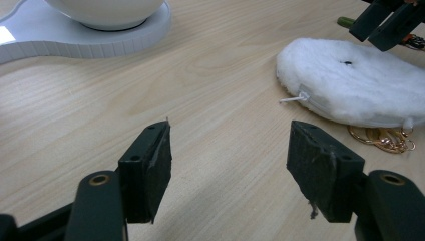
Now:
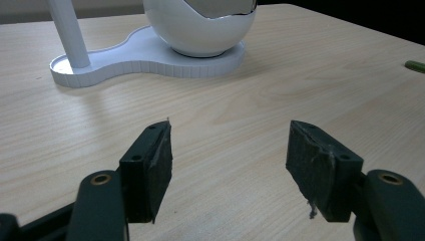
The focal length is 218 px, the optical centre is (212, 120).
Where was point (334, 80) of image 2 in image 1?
[268, 45]
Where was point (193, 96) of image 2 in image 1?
[107, 82]
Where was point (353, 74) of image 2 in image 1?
[288, 36]
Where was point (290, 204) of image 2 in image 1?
[210, 199]
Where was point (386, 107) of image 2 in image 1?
hidden
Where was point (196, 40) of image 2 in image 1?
[100, 11]
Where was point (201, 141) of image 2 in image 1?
[114, 139]
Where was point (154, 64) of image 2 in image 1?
[53, 45]
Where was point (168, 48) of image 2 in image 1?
[73, 21]
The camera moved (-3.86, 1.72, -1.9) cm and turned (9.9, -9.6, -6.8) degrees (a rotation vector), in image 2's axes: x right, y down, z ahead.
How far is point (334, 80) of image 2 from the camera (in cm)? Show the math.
In image 1: (268, 45)
Lens distortion: small
With the camera's turn undone = (268, 45) rotated by (-9.9, 9.6, 6.8) degrees = (312, 91)
Shift in x = 312 - 334 = -22 px
Pixels from centre = 312 - 212 = 100 px
Depth = (focal length * move right - pixels from centre * move ahead) / shift = (218 * (-3.86) - 100 * (-1.9)) / (-22) = (-841.48 - (-190)) / (-22) = -651.48 / (-22) = 29.6 cm
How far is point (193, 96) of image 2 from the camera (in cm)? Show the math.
In image 1: (107, 82)
Lens distortion: small
With the camera's turn undone = (107, 82) rotated by (-9.9, 9.6, 6.8) degrees = (153, 112)
Shift in x = 153 - 193 = -40 px
Pixels from centre = 153 - 212 = -59 px
Depth = (focal length * move right - pixels from centre * move ahead) / shift = (218 * (-3.86) - (-59) * (-1.9)) / (-40) = (-841.48 - 112.1) / (-40) = -953.58 / (-40) = 23.8 cm
